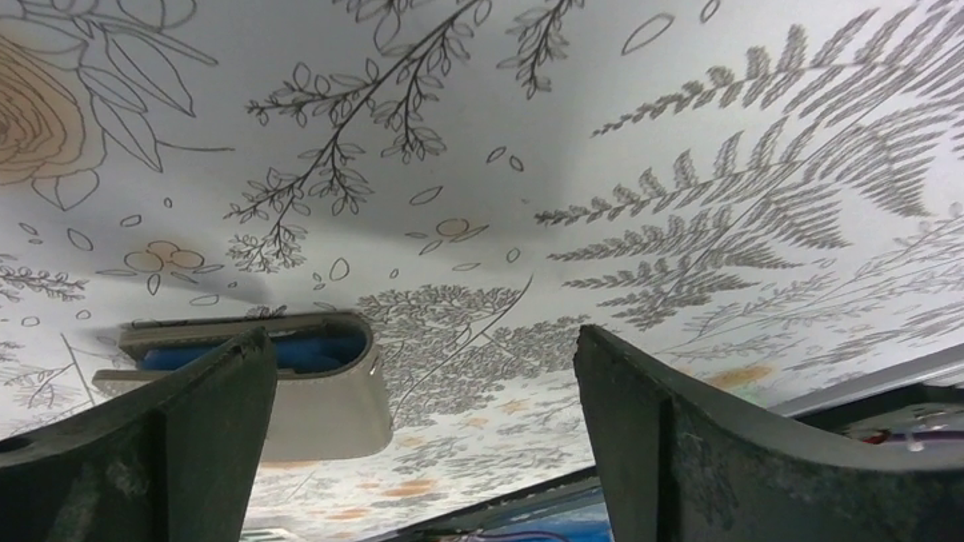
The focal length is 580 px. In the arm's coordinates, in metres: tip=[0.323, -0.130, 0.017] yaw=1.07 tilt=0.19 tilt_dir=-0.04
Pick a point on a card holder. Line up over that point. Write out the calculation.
Card holder: pixel (319, 398)
Spot straight below the gripper: (423, 286)
Offset right in the picture ≈ -0.034 m
Offset up in the picture ≈ -0.036 m
Picture right, in the arm's axes = (cos(yaw), sin(yaw)) = (cos(1.07), sin(1.07)) = (0.480, 0.877)
Picture up, in the arm's axes = (-sin(yaw), cos(yaw)) = (-0.877, 0.480)
Move = offset right × picture right + offset up × picture up = -0.034 × (0.480, 0.877) + (-0.036) × (-0.877, 0.480) = (0.015, -0.047) m
New position = tip + move = (0.323, -0.130) + (0.015, -0.047) = (0.338, -0.177) m
Length of the move = √(0.015² + (-0.047)²) = 0.049 m
Lined up to begin with (within 0.02 m)? 0.049 ≥ 0.02, so no
